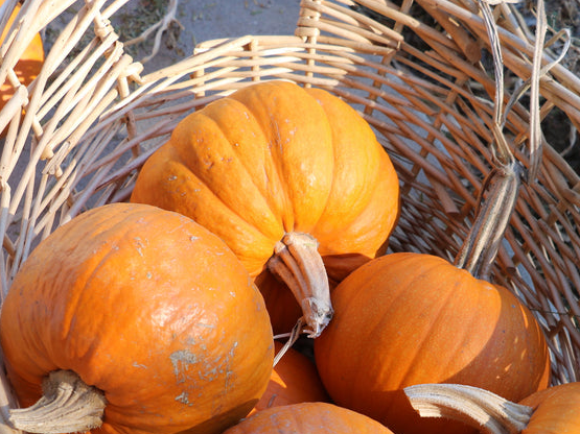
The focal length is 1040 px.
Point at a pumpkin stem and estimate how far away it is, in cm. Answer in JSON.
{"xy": [471, 409], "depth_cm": 62.1}
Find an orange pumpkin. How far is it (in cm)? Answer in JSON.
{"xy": [133, 340], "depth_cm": 55.8}
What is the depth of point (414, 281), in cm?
68.4
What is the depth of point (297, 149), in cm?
67.5
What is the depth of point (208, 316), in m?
0.576
